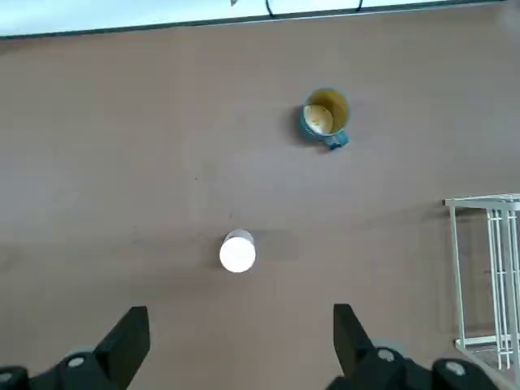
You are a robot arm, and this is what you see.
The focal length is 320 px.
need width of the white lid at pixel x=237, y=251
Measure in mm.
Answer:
55 millimetres
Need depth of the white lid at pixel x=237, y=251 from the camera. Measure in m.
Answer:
0.508 metres
